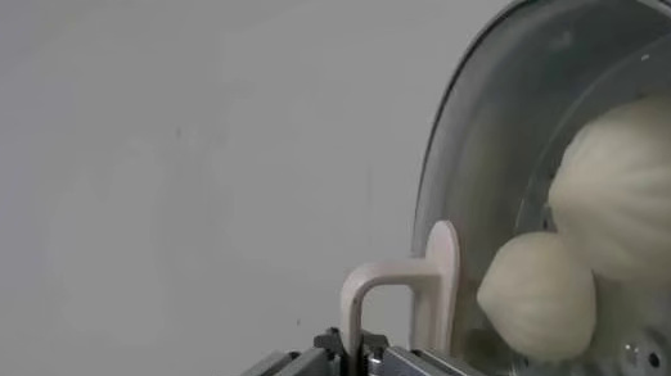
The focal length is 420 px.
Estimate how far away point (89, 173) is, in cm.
48.2
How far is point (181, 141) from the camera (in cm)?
47.7
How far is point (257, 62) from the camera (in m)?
0.46
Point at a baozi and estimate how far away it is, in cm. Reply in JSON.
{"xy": [644, 190], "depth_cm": 15.2}
